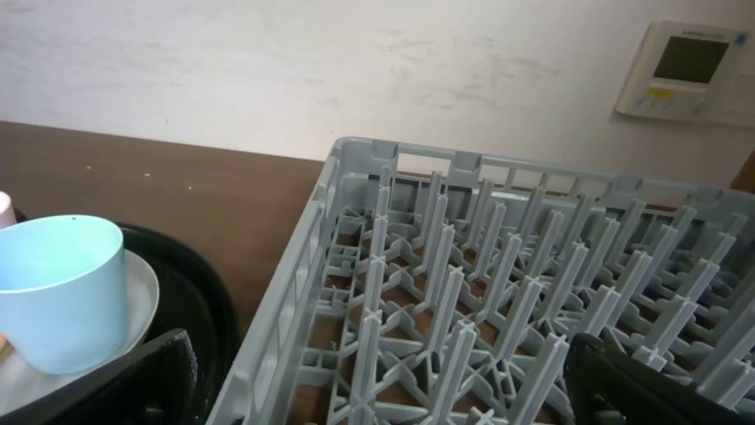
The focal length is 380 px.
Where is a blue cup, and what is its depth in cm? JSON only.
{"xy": [64, 308], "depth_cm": 21.0}
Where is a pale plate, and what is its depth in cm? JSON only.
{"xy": [27, 384], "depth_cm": 24.2}
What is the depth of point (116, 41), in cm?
54.7
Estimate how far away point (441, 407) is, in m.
0.240
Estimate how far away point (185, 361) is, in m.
0.092
